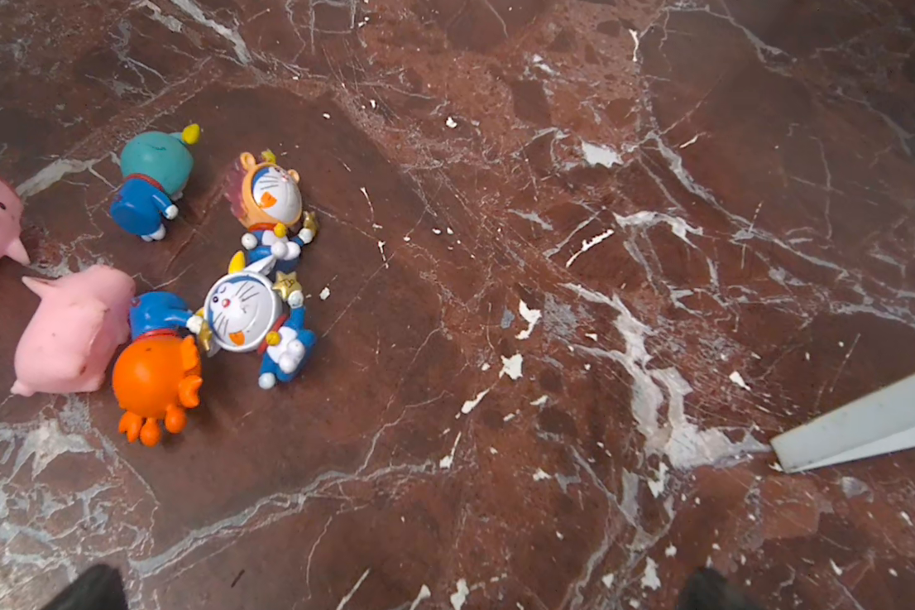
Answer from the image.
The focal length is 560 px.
- Is the orange figurine right of the gripper or left of it?
- Looks like left.
- How far should the end effector advance along its axis to be level with the orange figurine?
- About 0.094m, forward only.
